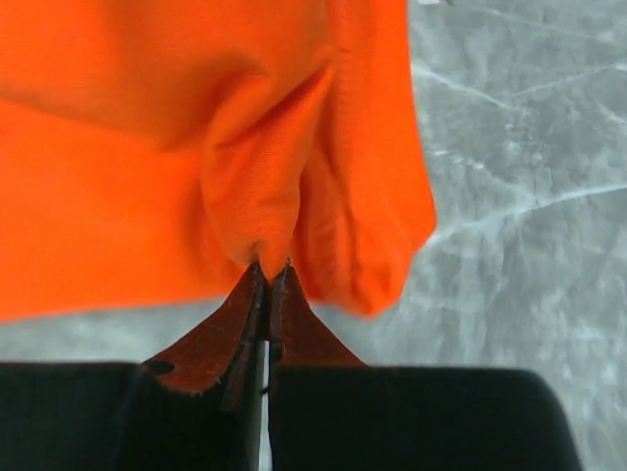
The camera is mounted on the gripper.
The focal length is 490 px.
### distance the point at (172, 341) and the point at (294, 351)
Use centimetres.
~14 centimetres.

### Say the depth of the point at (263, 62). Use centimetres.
~15 centimetres.

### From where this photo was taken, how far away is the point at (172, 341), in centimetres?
~21 centimetres.

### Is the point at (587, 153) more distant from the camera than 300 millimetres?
No.

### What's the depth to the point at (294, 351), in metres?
~0.08 metres.

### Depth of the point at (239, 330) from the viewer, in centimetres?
~9 centimetres.

